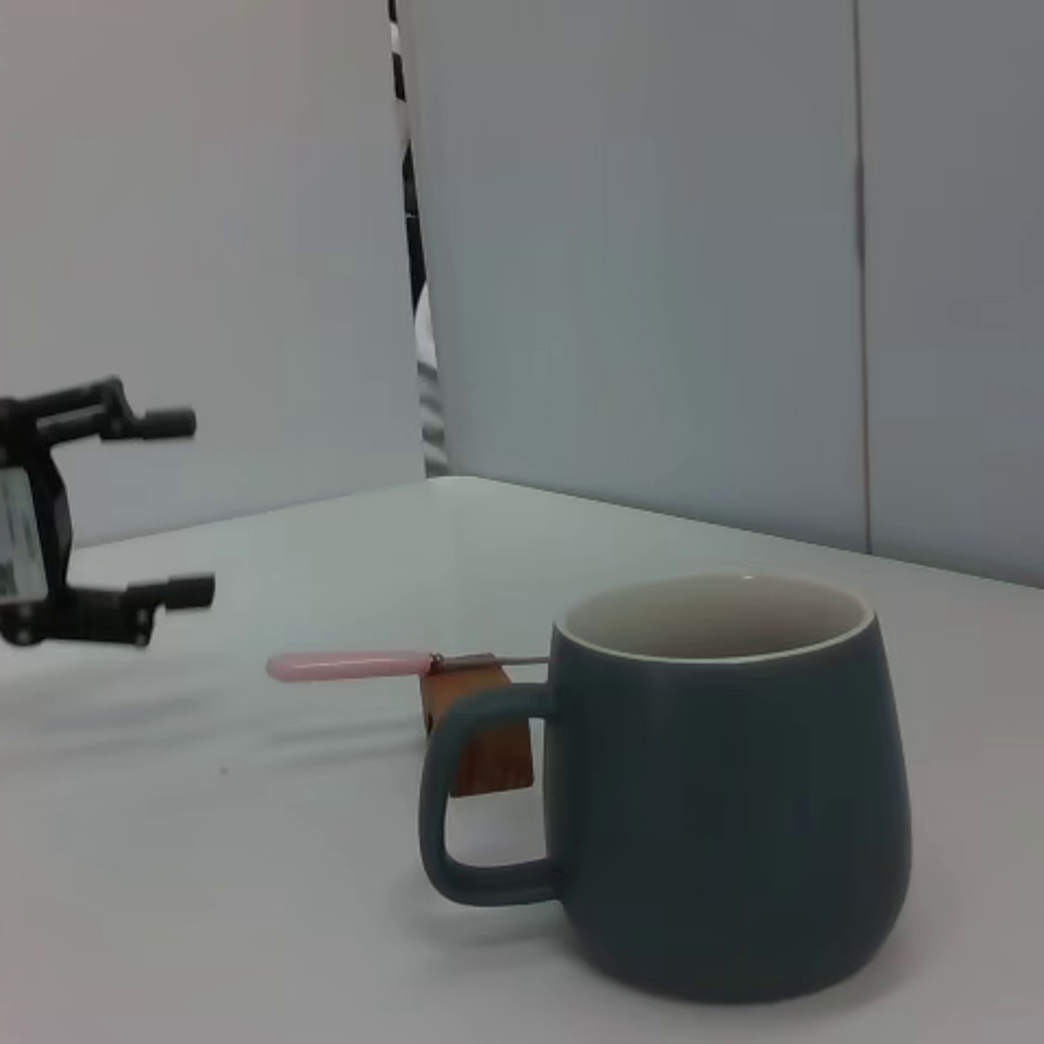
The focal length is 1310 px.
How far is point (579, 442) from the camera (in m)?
0.914
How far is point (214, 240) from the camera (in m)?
0.918
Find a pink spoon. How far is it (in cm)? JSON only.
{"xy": [403, 662], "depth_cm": 49.2}
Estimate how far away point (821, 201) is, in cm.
70.1
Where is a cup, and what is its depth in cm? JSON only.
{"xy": [725, 864], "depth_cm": 30.9}
